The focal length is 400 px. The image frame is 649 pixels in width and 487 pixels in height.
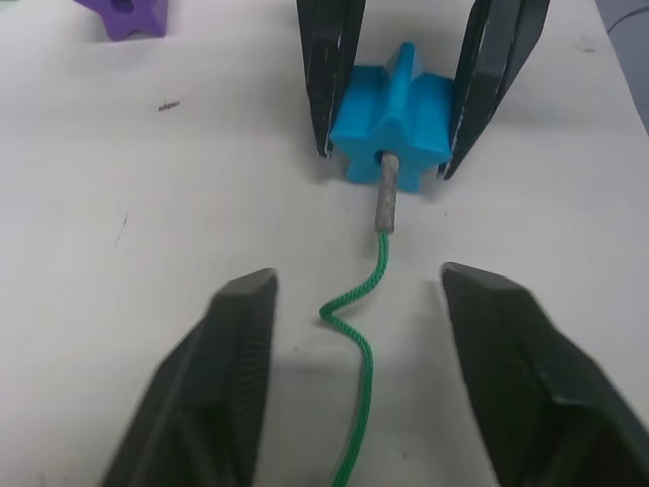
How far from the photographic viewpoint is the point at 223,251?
11.4 centimetres

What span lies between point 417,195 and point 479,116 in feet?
0.099

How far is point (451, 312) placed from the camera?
8.6 cm

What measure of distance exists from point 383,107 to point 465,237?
0.044 m

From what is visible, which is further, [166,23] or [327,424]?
[166,23]

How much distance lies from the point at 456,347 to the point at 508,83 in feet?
0.218

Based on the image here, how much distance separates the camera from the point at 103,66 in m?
0.158

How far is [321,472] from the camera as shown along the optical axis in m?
0.088

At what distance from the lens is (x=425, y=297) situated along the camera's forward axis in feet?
0.355

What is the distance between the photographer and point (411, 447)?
9.0 cm

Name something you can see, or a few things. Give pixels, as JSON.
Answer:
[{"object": "thin green lace", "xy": [360, 336]}]

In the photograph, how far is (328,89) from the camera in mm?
106

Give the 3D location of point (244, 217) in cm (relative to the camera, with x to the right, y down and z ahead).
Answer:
(-2.4, -0.7, 11.9)

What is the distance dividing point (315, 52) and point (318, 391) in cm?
8.5

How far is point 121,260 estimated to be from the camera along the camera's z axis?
0.376ft

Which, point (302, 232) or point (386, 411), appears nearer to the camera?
point (386, 411)

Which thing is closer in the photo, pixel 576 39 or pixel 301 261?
pixel 301 261

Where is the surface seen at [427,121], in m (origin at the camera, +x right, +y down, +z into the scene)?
(0.028, -0.033, 0.107)
